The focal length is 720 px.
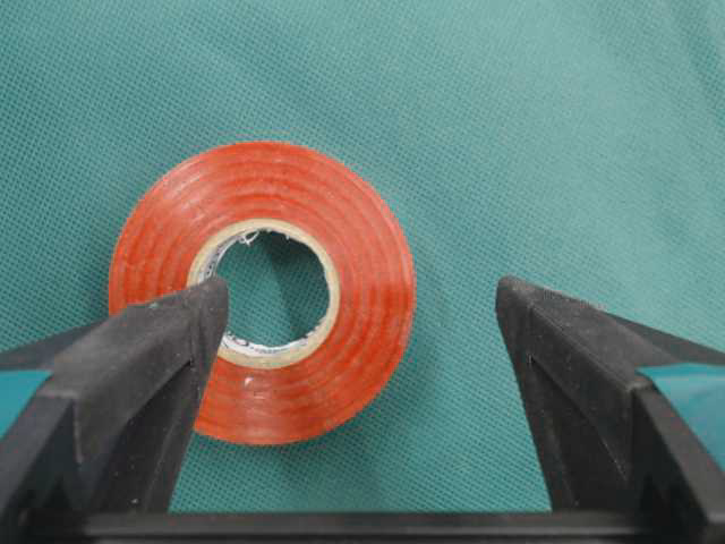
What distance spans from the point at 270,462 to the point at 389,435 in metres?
0.03

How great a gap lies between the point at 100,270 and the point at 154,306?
70 mm

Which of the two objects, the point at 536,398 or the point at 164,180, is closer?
the point at 536,398

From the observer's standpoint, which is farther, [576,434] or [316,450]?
[316,450]

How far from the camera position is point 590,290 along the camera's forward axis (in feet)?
0.66

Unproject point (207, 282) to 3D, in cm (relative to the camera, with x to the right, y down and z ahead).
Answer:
(-3.1, 0.4, 15.6)

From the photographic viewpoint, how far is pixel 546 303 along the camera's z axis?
0.14 m

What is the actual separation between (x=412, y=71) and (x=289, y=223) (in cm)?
5.7

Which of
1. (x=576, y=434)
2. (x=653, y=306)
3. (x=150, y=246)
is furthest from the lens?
(x=653, y=306)

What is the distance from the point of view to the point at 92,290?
19.8cm

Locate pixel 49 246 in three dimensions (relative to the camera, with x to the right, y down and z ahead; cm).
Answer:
(-8.3, -0.5, 19.8)

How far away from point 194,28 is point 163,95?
0.066 feet

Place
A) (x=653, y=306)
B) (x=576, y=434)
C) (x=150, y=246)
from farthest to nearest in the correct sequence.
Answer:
1. (x=653, y=306)
2. (x=150, y=246)
3. (x=576, y=434)

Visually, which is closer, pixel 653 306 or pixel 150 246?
pixel 150 246

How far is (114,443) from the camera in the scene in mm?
130

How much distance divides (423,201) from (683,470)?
0.12m

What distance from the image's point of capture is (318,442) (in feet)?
0.65

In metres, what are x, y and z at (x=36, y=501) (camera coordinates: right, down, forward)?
(-0.038, 0.029, 0.087)

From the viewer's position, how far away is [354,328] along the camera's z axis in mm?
181

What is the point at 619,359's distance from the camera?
0.353 ft

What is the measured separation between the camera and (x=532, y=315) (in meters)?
0.14

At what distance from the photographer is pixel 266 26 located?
0.650ft
